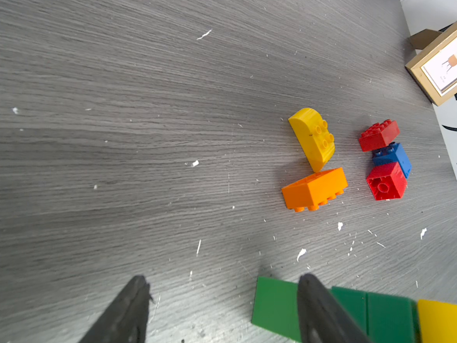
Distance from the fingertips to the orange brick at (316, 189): 161 mm.
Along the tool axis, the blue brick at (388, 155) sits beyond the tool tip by 254 mm.
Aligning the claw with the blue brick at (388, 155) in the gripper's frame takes 236 mm to the right and 88 mm down.
